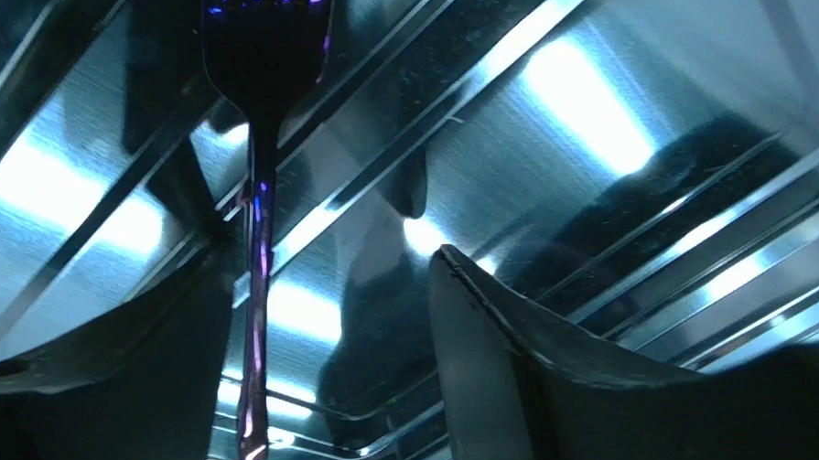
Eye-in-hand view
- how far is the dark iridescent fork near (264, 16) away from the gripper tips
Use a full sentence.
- Measured at the fingertips, my distance to the dark iridescent fork near (264, 16) is 2.6 inches.
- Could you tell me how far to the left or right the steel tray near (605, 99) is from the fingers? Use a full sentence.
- Compared with the fingertips, the steel tray near (605, 99) sits off to the side by 2.7 inches to the right.
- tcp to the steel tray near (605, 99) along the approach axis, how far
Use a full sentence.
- Looking down the gripper's axis, the fingertips are behind the steel tray near (605, 99) by 1.1 inches.
